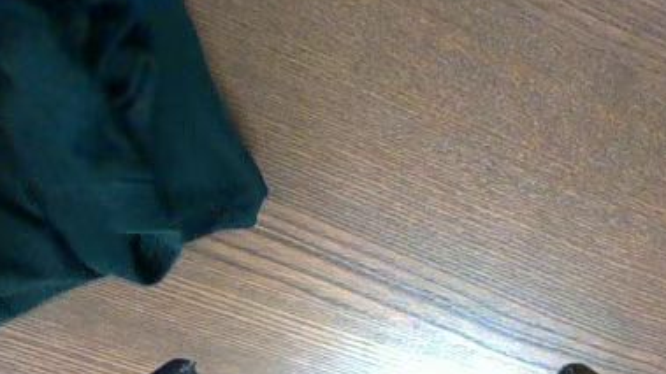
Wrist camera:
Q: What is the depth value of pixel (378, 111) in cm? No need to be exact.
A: About 28 centimeters.
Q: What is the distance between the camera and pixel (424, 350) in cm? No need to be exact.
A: About 30 centimeters.
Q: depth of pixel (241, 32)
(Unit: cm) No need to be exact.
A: About 27 centimeters.
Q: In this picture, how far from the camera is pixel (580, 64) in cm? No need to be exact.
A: About 29 centimeters.
